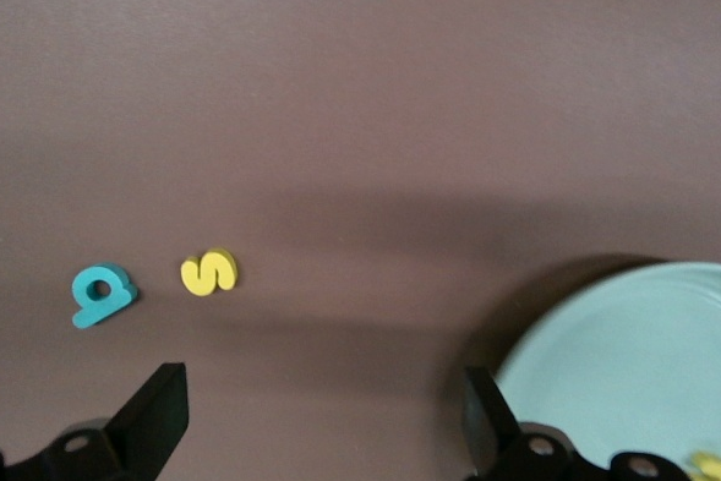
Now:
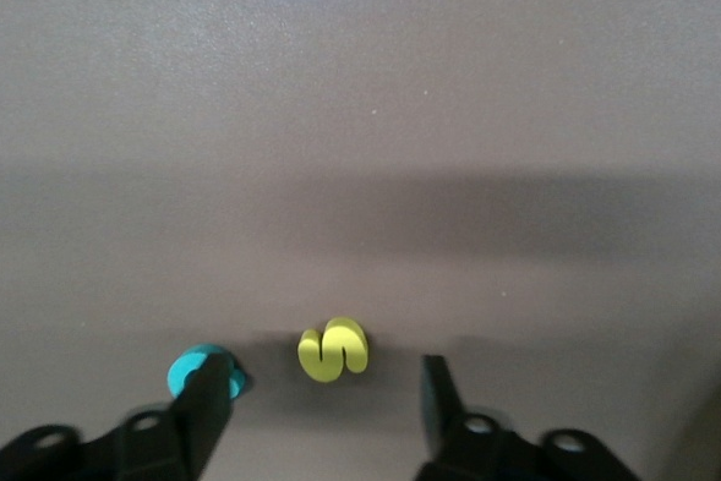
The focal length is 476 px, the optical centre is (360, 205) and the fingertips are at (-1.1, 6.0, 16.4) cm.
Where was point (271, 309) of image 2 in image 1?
[162, 236]
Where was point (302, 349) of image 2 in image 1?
[185, 268]
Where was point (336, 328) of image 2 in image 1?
[212, 254]
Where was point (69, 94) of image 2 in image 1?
[6, 50]
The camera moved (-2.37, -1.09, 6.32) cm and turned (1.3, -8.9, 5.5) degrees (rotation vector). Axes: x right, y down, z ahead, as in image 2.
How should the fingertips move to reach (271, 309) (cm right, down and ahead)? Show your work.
Match in image 1: (162, 236)
Lens distortion: small
Corrected for the turn = (162, 236) rotated by (-1.3, 8.9, -5.5) degrees = (248, 260)
Parallax in y = 260 - 309 = -49 px
Pixels from centre = 260 - 205 = 55 px
Depth = (focal length × move down - pixels from centre × move ahead) / parallax = (476 × (-1.09) - 55 × 6.32) / (-49) = (-518.84 - 347.6) / (-49) = -866.44 / (-49) = 17.7 cm
Right of the camera = (x - centre x) × depth / focal length = (271 - 360) × 17.7 / 476 = -3.3 cm
Down from the camera = (y - centre y) × depth / focal length = (309 - 205) × 17.7 / 476 = 3.9 cm
From the fingertips = (right, down, depth) - fingertips = (-3.3, 3.9, 17.7) - (-1.1, 6.0, 16.4) = (-2.2, -2.1, 1.3) cm
Between the fingers? no
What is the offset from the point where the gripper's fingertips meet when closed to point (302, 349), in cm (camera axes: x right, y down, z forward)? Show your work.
Match in image 1: (185, 268)
Lens distortion: small
Corrected for the turn = (185, 268) rotated by (-1.3, 8.9, -5.5) degrees = (271, 289)
Parallax in y = 289 - 349 = -60 px
Pixels from centre = 289 - 205 = 84 px
Depth = (focal length × move down - pixels from centre × move ahead) / parallax = (476 × (-1.09) - 84 × 6.32) / (-60) = (-518.84 - 530.88) / (-60) = -1049.72 / (-60) = 17.5 cm
Right of the camera = (x - centre x) × depth / focal length = (302 - 360) × 17.5 / 476 = -2.1 cm
Down from the camera = (y - centre y) × depth / focal length = (349 - 205) × 17.5 / 476 = 5.3 cm
From the fingertips = (right, down, depth) - fingertips = (-2.1, 5.3, 17.5) - (-1.1, 6.0, 16.4) = (-1.0, -0.7, 1.1) cm
Between the fingers? maybe
